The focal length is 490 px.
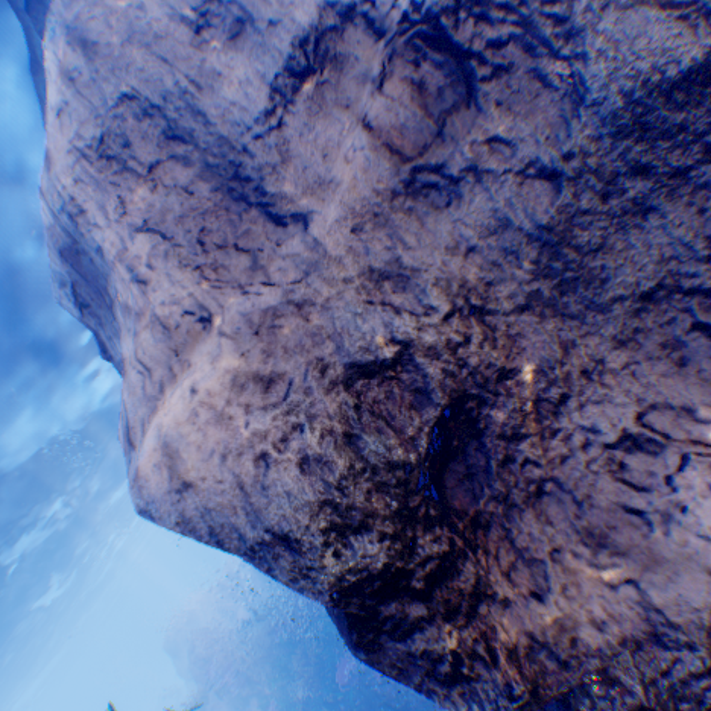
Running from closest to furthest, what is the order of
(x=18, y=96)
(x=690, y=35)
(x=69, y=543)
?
(x=690, y=35) < (x=18, y=96) < (x=69, y=543)

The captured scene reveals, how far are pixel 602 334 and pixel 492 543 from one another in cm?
148

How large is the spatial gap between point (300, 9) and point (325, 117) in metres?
0.77

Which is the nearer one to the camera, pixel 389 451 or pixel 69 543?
pixel 389 451

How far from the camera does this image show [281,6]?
3849 mm

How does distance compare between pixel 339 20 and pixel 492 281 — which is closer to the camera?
pixel 492 281

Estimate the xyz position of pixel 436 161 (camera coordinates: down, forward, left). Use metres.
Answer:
(-1.25, 3.42, -0.51)

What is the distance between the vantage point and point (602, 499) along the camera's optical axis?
116 inches

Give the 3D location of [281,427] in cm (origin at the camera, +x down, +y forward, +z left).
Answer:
(41, 267, 42)

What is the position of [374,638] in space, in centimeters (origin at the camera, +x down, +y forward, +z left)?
(157, 255, -10)

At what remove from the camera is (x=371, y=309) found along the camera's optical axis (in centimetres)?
309

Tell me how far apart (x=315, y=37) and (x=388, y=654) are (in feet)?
13.4

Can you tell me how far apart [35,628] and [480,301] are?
38.2 meters

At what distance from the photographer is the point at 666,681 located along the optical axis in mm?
2521

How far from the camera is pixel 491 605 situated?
2.59m

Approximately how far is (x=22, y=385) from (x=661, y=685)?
1375cm

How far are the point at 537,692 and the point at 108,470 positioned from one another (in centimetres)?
2585

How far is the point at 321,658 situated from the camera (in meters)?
15.2

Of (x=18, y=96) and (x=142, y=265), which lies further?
(x=18, y=96)

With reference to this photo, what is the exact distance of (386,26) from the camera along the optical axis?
3542 millimetres

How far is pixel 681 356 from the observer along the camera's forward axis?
316 centimetres

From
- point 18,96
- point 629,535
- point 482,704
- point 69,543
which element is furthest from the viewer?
point 69,543

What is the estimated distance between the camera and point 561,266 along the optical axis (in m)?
3.25
